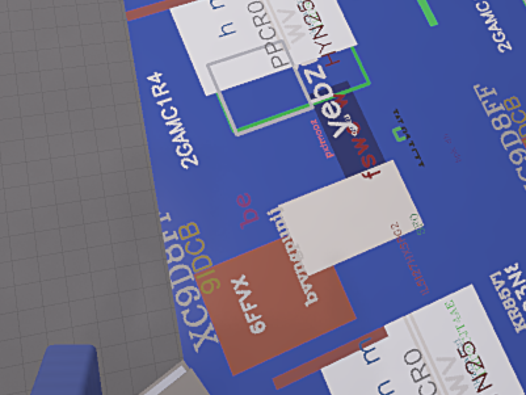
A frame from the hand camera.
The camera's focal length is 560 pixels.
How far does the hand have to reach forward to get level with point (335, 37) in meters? 0.222 meters
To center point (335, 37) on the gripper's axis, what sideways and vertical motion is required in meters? right 0.049 meters, up 0.007 meters
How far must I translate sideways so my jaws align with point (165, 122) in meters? left 0.038 meters
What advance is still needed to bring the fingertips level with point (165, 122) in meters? 0.181 meters
